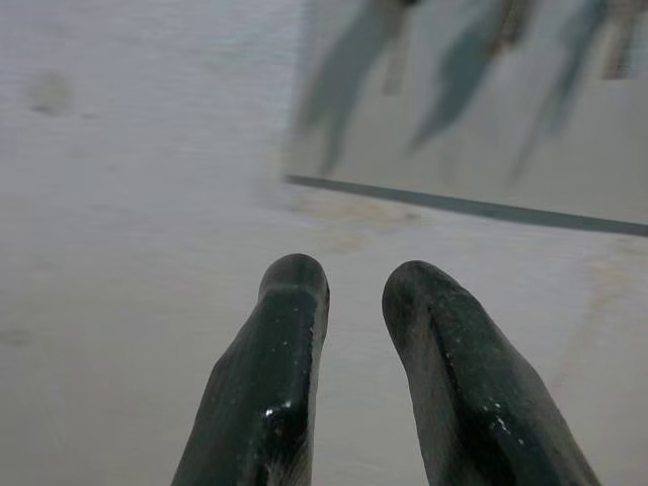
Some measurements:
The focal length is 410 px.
### Point (167, 309) or point (547, 94): which one is nearer the camera?
point (547, 94)

### Point (206, 18) or point (512, 252): which one is nearer the camera?
point (206, 18)

### Point (410, 361) or point (368, 104): which one is nearer the camera?
point (410, 361)

### Range to point (472, 229)? Measure in centimeters.
about 30.6 cm

### What's the distance between point (547, 94) and point (206, 18)? Measure in centimeters.
about 21.4 cm

### Any idea how far point (472, 229) is from point (410, 361)? Measure in centimeters.
about 23.9 cm

